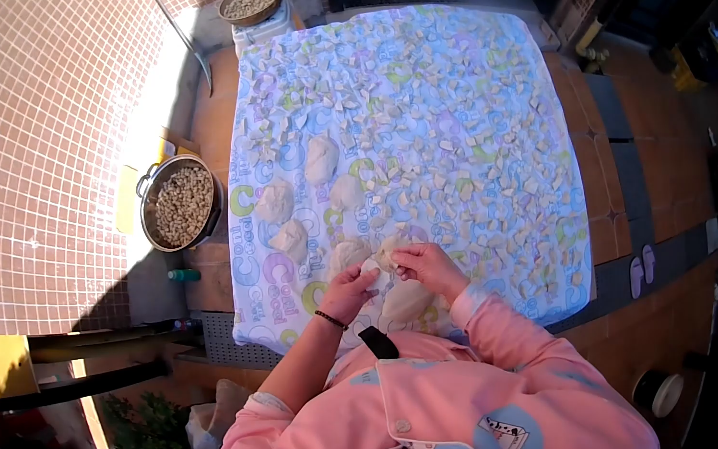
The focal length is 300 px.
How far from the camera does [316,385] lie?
0.40m

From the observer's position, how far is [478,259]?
599 mm

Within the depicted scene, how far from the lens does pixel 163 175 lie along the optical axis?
928 mm

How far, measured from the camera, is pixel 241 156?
690mm

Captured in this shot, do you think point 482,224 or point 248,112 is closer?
point 482,224

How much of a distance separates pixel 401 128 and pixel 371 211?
0.660 ft

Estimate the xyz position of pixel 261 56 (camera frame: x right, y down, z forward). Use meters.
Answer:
(-0.286, -0.485, 0.731)

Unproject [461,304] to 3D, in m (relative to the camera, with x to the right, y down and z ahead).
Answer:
(0.157, 0.124, 0.426)

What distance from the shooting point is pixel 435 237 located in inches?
24.22

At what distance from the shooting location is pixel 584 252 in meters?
0.57

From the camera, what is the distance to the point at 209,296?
1400mm

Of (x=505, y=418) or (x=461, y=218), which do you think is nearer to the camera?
(x=505, y=418)

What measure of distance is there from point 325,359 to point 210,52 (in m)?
2.07

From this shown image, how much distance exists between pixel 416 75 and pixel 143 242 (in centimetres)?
124.3

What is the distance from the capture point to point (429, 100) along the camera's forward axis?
2.158 ft

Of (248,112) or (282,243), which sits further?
(248,112)

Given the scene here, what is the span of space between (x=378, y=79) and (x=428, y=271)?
49.1 centimetres

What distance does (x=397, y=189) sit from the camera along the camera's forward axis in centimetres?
63.1

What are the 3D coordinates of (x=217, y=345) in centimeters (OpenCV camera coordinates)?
(-73.1, 64.7, 133.4)

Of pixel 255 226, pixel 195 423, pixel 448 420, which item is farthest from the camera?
pixel 195 423

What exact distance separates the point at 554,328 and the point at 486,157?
41.59 inches

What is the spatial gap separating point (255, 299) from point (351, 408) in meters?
0.43

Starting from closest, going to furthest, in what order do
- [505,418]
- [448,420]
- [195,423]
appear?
[505,418] < [448,420] < [195,423]
